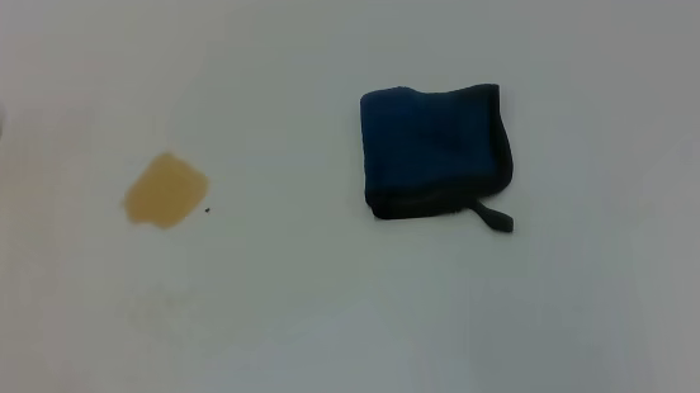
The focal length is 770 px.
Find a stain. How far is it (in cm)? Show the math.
Position in the image: (171, 188)
Edge pixels: (142, 222), (190, 164)
Apparent size = √((190 - 142)² + (222 - 164)²) = 75 px
Real size ≈ 6.1 cm
Distance = focal length × real size / apparent size = 770 × 6.1 / 75 = 62.6 cm
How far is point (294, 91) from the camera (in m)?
0.645
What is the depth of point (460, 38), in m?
0.654
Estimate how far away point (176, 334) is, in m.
0.537
